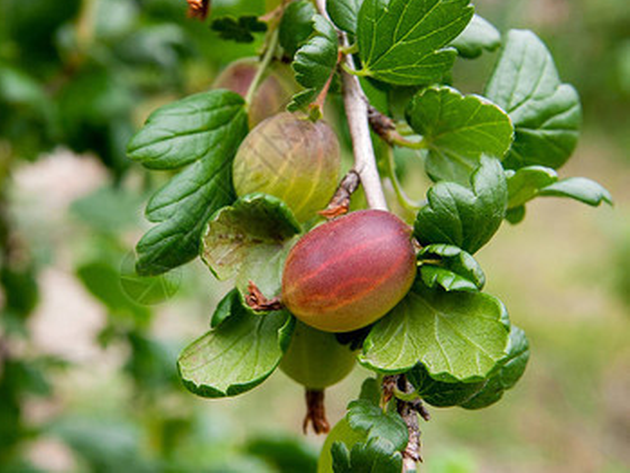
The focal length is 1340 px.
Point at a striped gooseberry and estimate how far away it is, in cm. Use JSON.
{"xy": [349, 271], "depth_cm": 19.6}
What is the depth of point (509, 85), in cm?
24.3
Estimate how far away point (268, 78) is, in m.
0.233
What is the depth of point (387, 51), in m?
0.212
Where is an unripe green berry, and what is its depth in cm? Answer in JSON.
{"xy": [289, 163], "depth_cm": 21.1}
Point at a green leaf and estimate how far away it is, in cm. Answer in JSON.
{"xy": [199, 177], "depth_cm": 22.2}
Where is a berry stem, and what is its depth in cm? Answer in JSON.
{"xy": [264, 64], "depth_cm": 23.3}
